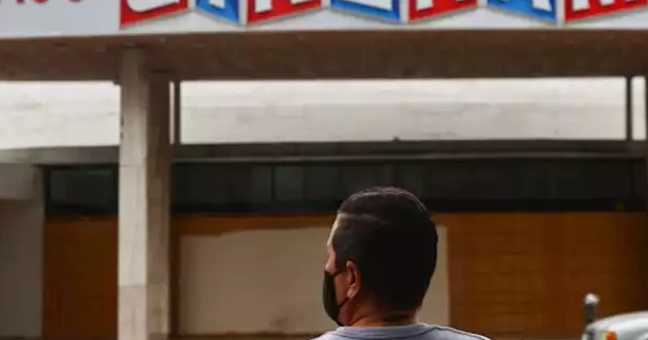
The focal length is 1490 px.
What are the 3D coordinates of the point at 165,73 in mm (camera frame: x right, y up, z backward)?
(-2910, 1776, -27589)

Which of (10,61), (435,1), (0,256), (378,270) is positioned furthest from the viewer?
(0,256)

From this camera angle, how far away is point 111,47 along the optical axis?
2388 centimetres

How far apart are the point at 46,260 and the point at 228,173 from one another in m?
4.09

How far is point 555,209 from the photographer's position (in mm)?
29078

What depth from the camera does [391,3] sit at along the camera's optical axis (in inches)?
852

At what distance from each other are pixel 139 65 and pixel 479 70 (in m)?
7.13

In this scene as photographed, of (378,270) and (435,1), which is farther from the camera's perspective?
(435,1)

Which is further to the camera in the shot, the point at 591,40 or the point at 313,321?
the point at 313,321

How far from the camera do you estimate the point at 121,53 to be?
24.3 m

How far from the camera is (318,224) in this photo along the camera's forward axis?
29.2 metres

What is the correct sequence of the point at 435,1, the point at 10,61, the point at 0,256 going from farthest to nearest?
the point at 0,256 > the point at 10,61 > the point at 435,1

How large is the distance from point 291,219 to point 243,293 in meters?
1.74

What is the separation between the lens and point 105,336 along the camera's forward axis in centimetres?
2976

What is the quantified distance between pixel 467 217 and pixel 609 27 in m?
7.84

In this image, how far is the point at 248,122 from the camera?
99.8 feet

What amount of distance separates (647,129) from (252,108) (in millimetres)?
8095

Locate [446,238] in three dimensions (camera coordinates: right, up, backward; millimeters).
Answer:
(2365, -1331, -28833)

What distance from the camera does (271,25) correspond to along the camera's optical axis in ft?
71.5

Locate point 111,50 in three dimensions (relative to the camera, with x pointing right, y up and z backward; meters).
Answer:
(-3.44, 1.94, -24.32)

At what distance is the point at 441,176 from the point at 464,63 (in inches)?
120

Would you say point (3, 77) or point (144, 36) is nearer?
point (144, 36)

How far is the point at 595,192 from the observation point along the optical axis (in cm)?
2920
